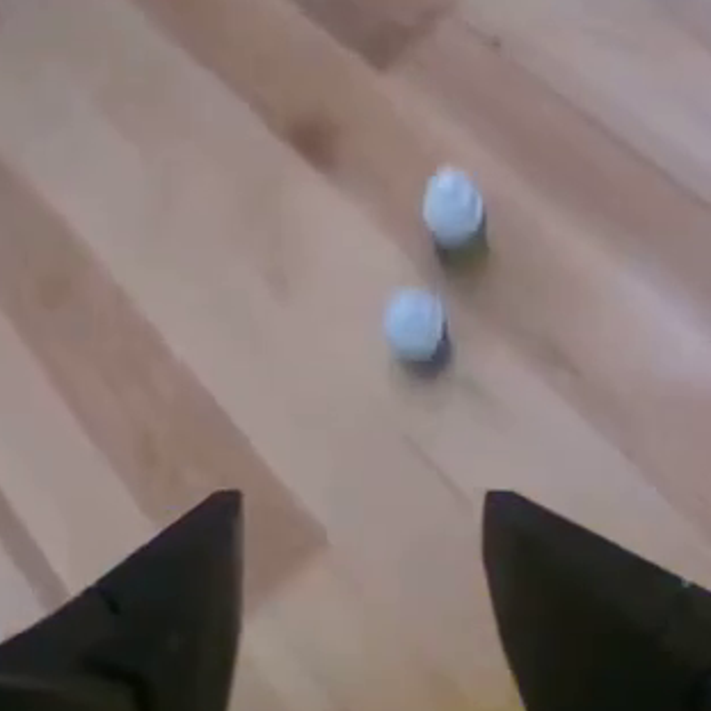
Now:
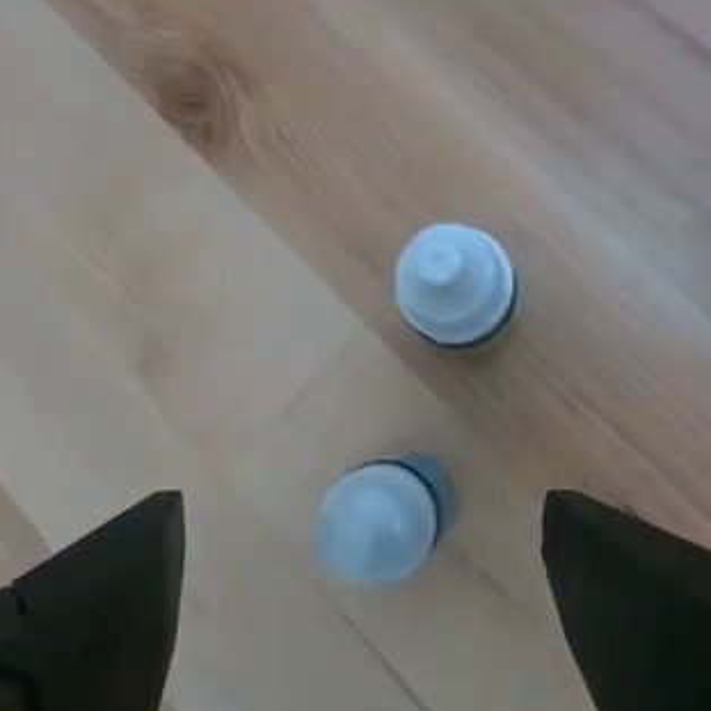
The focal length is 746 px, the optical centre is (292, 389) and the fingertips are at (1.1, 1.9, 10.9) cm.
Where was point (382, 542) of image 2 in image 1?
[415, 318]
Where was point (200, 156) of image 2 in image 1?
[315, 172]
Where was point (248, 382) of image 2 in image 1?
[333, 287]
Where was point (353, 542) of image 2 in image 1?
[398, 316]
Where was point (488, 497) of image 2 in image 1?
[473, 341]
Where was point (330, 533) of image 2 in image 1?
[388, 313]
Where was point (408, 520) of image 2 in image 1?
[428, 309]
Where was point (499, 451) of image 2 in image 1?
[478, 316]
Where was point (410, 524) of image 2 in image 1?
[429, 312]
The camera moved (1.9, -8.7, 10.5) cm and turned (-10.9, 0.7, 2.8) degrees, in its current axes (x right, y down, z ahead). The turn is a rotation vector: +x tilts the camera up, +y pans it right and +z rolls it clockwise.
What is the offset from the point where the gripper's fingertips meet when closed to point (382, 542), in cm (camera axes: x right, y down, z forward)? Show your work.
In image 1: (415, 318)
Lens distortion: small
Without the rotation = (415, 318) rotated by (10.9, -0.7, -2.8) degrees = (403, 165)
Shift in y = 165 − 542 = -377 px
Pixels from centre = 165 − 389 = -224 px
Depth = (focal length × move down − pixels from centre × move ahead) / shift = (746 × (-8.7) − (-224) × 10.5) / (-377) = (-6490.2 − (-2352)) / (-377) = -4138.2 / (-377) = 11.0 cm
Right of the camera = (x − centre x) × depth / focal length = (382 − 292) × 11.0 / 746 = 1.3 cm
Down from the camera = (y − centre y) × depth / focal length = (542 − 389) × 11.0 / 746 = 2.3 cm
From the fingertips = (right, down, depth) − fingertips = (1.3, 2.3, 11.0) − (1.1, 1.9, 10.9) = (0.2, 0.4, 0.1) cm
Between the fingers? yes
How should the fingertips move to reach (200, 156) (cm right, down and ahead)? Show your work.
In image 1: (315, 172)
Lens distortion: small
Without the rotation = (315, 172) rotated by (10.9, -0.7, -2.8) degrees = (292, 6)
Shift in y = 6 − 156 = -150 px
Pixels from centre = 6 − 389 = -383 px
Depth = (focal length × move down − pixels from centre × move ahead) / shift = (746 × (-8.7) − (-383) × 10.5) / (-150) = (-6490.2 − (-4021.5)) / (-150) = -2468.7 / (-150) = 16.5 cm
Right of the camera = (x − centre x) × depth / focal length = (200 − 292) × 16.5 / 746 = -2.0 cm
Down from the camera = (y − centre y) × depth / focal length = (156 − 389) × 16.5 / 746 = -5.2 cm
From the fingertips = (right, down, depth) − fingertips = (-2.0, -5.2, 16.5) − (1.1, 1.9, 10.9) = (-3.1, -7.1, 5.6) cm
Between the fingers? no
